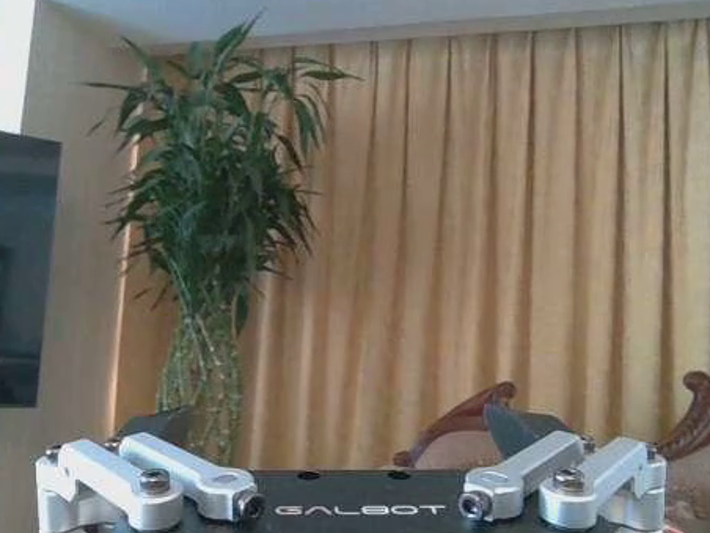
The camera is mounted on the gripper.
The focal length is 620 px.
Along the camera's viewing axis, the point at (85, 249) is 2.7m out.
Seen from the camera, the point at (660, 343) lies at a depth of 2.4m.
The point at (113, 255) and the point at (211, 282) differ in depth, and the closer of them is the point at (211, 282).
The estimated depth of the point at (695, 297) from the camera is 2.4m.
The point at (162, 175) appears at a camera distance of 2.1m.
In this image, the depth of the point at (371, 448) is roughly 2.7m.
